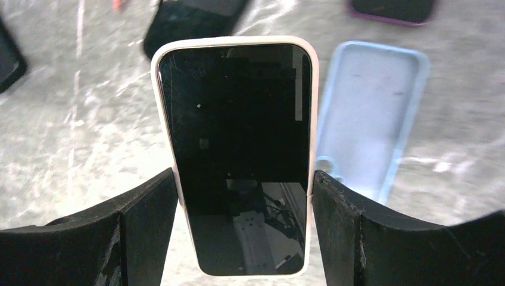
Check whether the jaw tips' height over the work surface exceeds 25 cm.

no

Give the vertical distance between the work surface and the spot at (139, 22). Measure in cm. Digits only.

0.0

